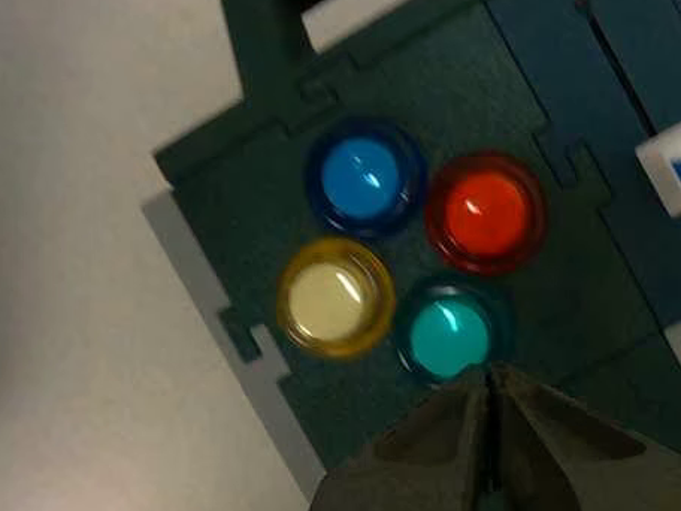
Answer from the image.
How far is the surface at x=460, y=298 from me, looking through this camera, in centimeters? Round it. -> approximately 16 cm
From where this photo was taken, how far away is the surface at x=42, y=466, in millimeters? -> approximately 306 mm
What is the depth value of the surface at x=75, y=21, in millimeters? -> approximately 290 mm
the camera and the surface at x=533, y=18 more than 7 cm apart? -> yes
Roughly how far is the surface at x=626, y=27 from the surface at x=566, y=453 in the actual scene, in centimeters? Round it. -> approximately 12 cm
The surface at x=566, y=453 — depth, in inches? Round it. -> approximately 3 in
